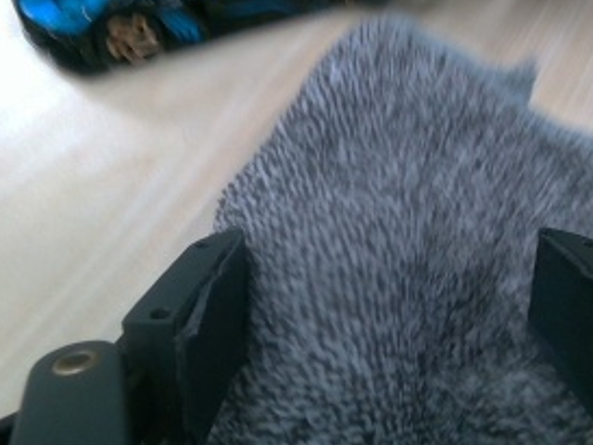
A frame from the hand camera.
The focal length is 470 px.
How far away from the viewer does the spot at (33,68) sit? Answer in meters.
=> ~0.182 meters
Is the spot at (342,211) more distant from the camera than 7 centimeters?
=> Yes
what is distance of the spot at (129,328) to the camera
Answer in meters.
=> ~0.068 meters
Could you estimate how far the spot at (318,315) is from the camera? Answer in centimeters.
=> ~9.4 centimeters
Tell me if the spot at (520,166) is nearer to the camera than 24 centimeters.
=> Yes
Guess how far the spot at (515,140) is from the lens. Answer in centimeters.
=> ~12.5 centimeters
